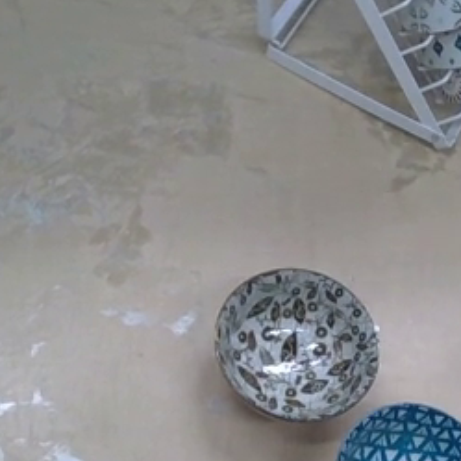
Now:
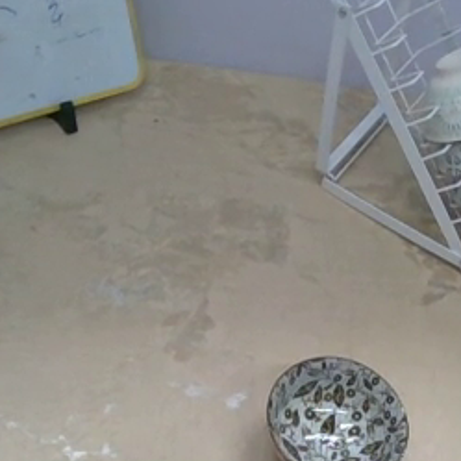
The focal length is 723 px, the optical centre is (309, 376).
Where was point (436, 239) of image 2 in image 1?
[402, 112]
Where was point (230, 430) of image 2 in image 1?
[178, 360]
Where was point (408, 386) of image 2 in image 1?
[378, 289]
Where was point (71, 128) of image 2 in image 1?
out of view
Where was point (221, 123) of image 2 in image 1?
out of view
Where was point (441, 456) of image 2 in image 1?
[419, 367]
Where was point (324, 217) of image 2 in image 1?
[272, 94]
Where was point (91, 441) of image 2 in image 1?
[19, 390]
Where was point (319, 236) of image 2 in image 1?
[267, 117]
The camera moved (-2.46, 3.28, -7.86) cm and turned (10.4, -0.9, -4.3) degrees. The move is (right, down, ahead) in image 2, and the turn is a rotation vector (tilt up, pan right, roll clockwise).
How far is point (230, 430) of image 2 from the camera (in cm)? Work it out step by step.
In image 1: (178, 360)
Lens distortion: small
Corrected for the turn = (178, 360) rotated by (-10.4, 0.9, 4.3) degrees = (185, 482)
Shift in y = 482 − 430 = 52 px
Pixels from centre = 482 − 376 = 106 px
Depth = (focal length × move down − pixels from centre × move ahead) ÷ shift = (723 × 3.28 − 106 × (-7.86)) ÷ 52 = (2371.44 − (-833.16)) ÷ 52 = 3204.6 ÷ 52 = 61.6 cm
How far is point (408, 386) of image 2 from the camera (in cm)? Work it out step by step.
In image 1: (378, 289)
Lens distortion: small
Corrected for the turn = (378, 289) rotated by (-10.4, 0.9, 4.3) degrees = (391, 426)
Shift in y = 426 − 386 = 40 px
Pixels from centre = 426 − 376 = 50 px
Depth = (focal length × move down − pixels from centre × move ahead) ÷ shift = (723 × 3.28 − 50 × (-7.86)) ÷ 40 = (2371.44 − (-393)) ÷ 40 = 2764.44 ÷ 40 = 69.1 cm
